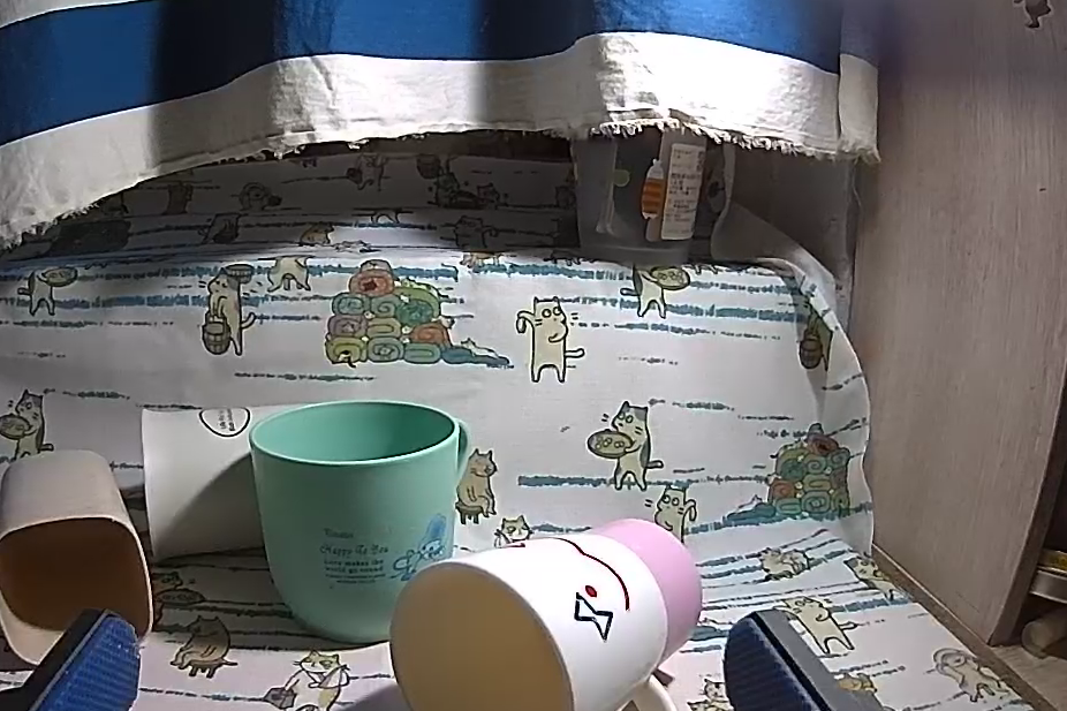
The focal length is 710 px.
The green cup at (353, 482) stays put; if you carried the white cup at (520, 648) there, would you move it right or left across the image?
A. left
B. right
A
Pick the beige square cup at (65, 544) as your reference: is the green cup at (353, 482) to the left or to the right in the frame?
A. right
B. left
A
In the robot's view, is the green cup at (353, 482) wider than 0.04 m?
A. Yes
B. No
A
To get to the beige square cup at (65, 544), which way along the depth axis does the white cup at (520, 648) move, closer to the camera or farther from it?
A. farther
B. closer
A
Relative to the photo, should the green cup at (353, 482) be pushed down or up so it arrives at the white cup at (520, 648)?
A. down
B. up
A
